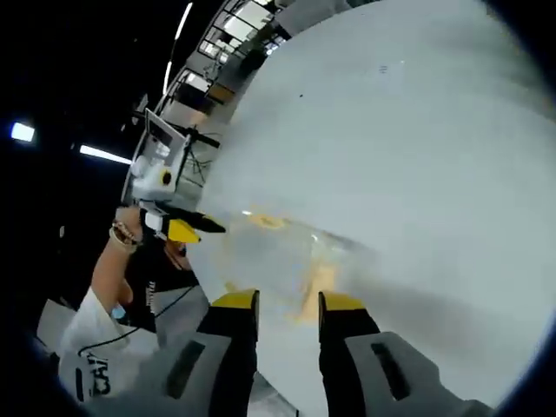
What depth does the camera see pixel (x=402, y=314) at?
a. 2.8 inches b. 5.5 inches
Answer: b
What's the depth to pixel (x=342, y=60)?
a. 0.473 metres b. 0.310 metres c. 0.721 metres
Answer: b
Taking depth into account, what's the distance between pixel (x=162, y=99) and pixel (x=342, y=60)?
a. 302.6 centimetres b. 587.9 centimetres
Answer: b
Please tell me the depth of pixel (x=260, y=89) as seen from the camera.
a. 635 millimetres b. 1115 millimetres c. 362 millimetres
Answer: a
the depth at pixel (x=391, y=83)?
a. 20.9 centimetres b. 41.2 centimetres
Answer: a
